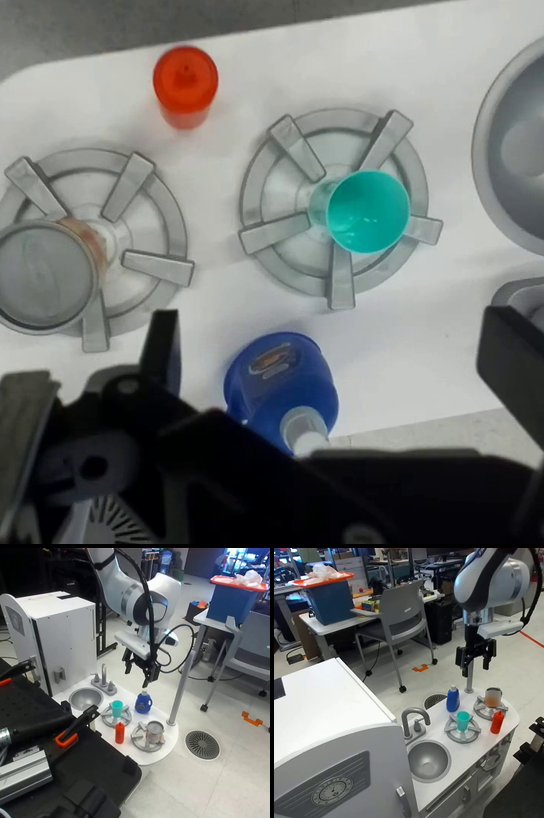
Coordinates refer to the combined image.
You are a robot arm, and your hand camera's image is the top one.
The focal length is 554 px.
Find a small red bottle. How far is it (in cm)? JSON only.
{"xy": [186, 83], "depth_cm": 31.9}
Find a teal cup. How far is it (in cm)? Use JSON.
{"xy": [368, 212], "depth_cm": 32.0}
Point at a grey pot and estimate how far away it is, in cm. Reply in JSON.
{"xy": [37, 276], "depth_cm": 31.1}
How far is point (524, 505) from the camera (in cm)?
7.4
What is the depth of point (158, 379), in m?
0.12
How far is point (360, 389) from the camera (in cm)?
41.7
